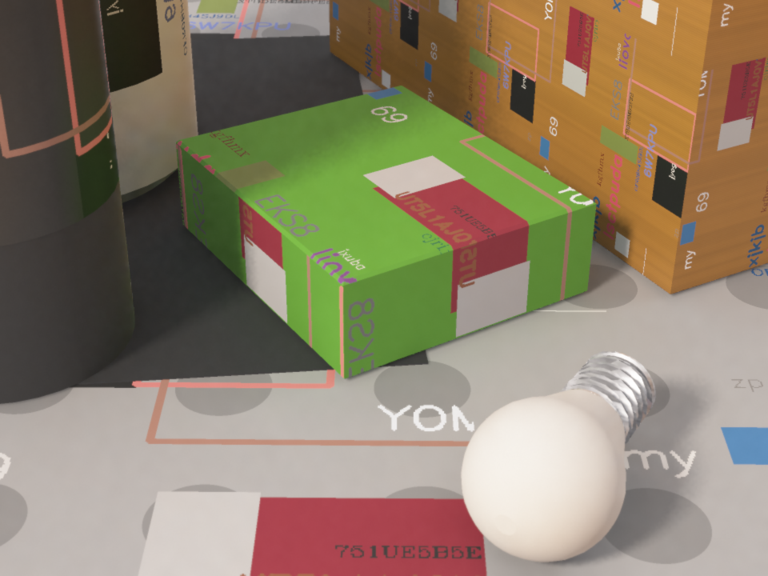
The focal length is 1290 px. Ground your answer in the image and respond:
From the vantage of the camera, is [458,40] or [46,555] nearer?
[46,555]

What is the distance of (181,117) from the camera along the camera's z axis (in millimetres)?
374

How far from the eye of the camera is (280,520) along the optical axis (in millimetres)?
258

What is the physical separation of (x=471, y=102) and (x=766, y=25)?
111mm

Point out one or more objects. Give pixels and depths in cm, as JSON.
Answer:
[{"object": "box", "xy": [383, 225], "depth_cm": 30.6}]

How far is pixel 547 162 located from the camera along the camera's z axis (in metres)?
0.364

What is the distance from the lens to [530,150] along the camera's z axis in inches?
14.55

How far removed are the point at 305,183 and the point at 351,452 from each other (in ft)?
0.259

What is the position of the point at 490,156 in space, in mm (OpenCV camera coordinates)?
(28, -35, 338)

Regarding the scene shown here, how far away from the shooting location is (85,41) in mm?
266

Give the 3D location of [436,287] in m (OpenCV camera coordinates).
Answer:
(0.012, 0.000, 0.300)

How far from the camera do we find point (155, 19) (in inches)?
13.78

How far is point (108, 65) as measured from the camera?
0.343 metres

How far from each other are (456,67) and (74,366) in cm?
16.2

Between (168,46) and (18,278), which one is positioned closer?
(18,278)

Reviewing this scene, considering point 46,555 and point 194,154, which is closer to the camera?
point 46,555

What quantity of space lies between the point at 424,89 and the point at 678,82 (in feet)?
0.411

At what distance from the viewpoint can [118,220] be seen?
29.6 cm
